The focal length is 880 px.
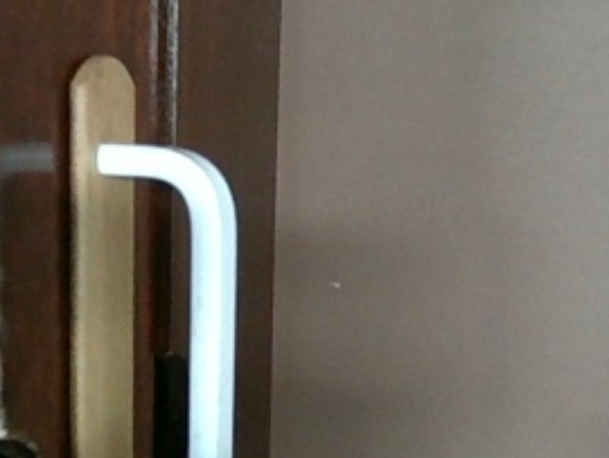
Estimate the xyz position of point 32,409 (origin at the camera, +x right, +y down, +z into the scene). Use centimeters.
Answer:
(-6.0, 4.0, 19.3)

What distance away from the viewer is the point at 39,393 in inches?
7.66

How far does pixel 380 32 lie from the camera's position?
34.2 cm

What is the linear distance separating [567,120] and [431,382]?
0.378ft

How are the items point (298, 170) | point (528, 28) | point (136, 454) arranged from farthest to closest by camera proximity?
point (298, 170), point (528, 28), point (136, 454)

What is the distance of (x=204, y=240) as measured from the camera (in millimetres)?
204

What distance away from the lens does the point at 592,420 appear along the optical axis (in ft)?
1.096

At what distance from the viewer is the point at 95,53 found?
0.680ft

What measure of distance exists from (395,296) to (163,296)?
132 mm

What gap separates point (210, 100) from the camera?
280mm

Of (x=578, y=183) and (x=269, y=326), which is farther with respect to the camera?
(x=269, y=326)

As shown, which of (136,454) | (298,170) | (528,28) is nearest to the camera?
(136,454)

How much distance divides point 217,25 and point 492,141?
117mm

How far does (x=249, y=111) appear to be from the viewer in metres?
0.321

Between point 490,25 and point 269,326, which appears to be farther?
point 269,326

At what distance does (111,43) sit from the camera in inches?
8.44

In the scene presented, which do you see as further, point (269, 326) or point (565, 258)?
point (269, 326)

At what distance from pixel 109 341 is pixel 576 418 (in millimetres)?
200

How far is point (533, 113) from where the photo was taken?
329mm

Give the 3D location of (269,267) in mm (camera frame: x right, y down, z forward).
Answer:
(-14, 16, 356)

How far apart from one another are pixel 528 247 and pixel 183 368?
0.495ft

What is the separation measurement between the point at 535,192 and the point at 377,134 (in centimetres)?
6.5

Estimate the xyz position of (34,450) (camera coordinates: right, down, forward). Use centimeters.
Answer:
(-6.0, 4.9, 19.4)
